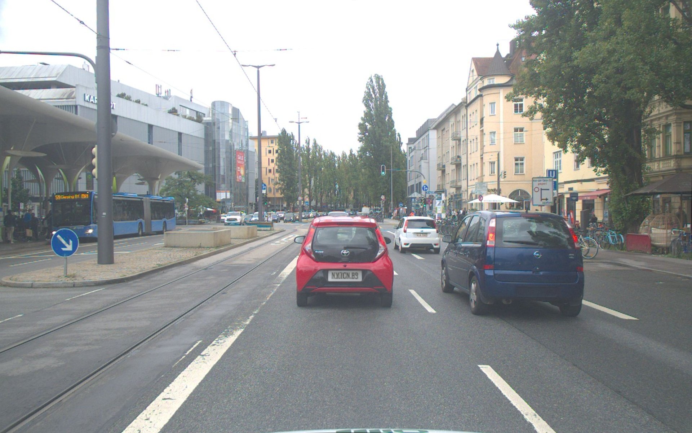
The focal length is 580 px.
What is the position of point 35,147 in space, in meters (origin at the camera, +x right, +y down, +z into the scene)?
(-20.01, -3.97, 36.85)

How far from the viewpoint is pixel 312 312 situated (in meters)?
8.97

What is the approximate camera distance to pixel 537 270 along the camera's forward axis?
8309mm

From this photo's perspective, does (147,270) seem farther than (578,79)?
No

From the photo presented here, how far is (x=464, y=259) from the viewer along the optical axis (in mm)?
10068

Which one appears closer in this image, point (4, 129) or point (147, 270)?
point (147, 270)

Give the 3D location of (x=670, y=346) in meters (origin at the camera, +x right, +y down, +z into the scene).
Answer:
(3.85, 1.53, 7.01)

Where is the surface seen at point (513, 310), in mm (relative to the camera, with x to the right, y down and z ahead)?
(2634, 1508, 9497)

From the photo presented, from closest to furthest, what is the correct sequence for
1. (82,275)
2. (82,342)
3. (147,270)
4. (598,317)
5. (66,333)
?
1. (82,342)
2. (66,333)
3. (598,317)
4. (82,275)
5. (147,270)

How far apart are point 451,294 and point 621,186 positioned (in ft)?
60.1

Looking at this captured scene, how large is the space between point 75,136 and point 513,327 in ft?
111

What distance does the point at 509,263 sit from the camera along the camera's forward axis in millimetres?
8331

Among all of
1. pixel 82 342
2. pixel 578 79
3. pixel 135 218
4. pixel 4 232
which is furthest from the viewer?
pixel 135 218

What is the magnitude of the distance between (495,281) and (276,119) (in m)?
20.5

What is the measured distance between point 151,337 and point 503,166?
245ft

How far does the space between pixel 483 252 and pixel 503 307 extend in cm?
146

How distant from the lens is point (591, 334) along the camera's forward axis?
25.2 ft

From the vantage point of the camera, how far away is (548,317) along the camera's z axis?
344 inches

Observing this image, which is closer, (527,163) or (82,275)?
(82,275)

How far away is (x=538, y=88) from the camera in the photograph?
31317 mm

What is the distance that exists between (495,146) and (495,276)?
7256 centimetres

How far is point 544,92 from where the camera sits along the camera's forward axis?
25651 millimetres

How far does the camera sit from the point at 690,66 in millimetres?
17891
